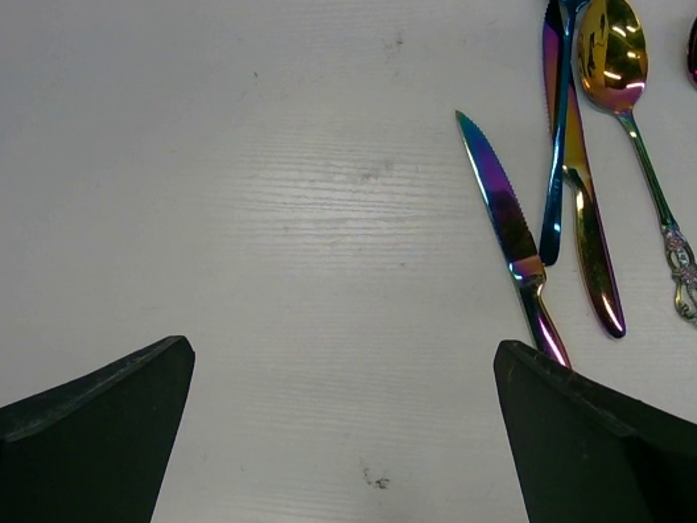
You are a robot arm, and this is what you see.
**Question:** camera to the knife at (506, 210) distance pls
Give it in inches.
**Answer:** ~12.2 inches

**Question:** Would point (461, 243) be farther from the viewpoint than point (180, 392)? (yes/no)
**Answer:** yes

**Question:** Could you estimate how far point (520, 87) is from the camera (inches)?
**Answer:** ~12.7 inches

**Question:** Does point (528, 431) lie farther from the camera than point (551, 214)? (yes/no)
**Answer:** no

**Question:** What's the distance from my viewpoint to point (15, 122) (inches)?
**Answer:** ~14.2 inches

